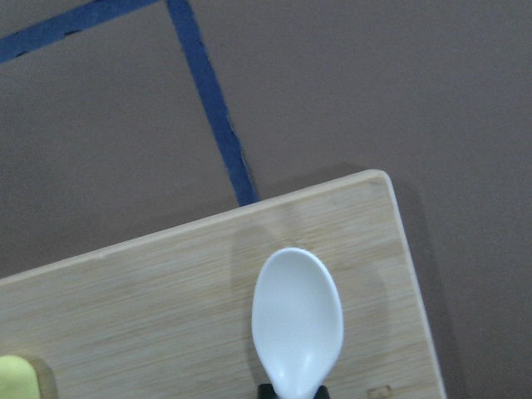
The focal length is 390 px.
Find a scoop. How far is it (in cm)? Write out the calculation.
Position in the image: (296, 313)
Edges: (252, 323), (342, 323)
Size in the image = 342 - 252 = 90 px
Actual size ≈ 3.3 cm
Distance = focal length × actual size / size in the image = 390 × 3.3 / 90 = 14.3 cm
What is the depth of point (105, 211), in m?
0.17
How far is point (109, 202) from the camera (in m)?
0.17
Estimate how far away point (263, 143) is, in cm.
16.8
